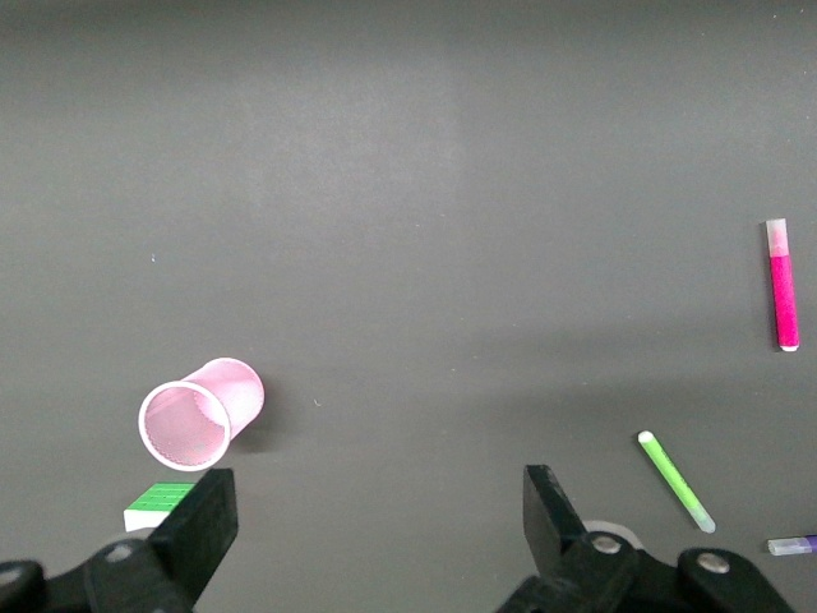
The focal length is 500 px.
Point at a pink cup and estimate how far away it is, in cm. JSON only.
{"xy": [192, 418], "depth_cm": 52.4}
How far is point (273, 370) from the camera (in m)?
0.551
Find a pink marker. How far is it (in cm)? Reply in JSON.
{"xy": [775, 226], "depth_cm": 47.4}
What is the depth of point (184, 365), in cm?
56.0
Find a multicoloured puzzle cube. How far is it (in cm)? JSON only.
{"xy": [155, 505], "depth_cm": 54.5}
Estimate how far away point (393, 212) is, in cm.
50.9
